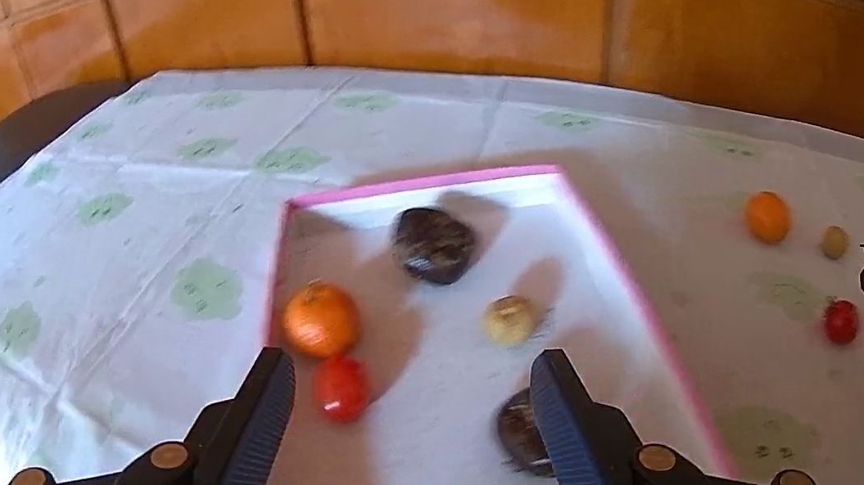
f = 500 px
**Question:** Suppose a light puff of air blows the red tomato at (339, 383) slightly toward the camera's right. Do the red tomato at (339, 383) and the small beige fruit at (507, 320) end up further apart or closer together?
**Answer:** closer together

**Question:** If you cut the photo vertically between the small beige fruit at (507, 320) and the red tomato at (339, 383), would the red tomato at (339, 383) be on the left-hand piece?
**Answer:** yes

